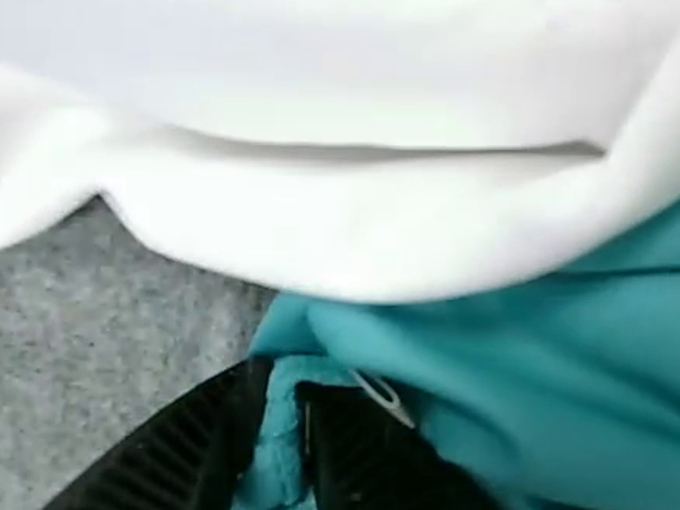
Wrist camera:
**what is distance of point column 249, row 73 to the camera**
~11.2 centimeters.

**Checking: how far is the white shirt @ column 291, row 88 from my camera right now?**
~11.2 centimeters.

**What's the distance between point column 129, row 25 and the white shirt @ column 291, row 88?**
~2.8 centimeters.

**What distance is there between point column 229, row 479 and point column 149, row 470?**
~1.6 centimeters.

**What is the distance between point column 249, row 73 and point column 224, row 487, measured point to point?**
~6.4 centimeters.

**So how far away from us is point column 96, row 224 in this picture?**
~11.8 centimeters.

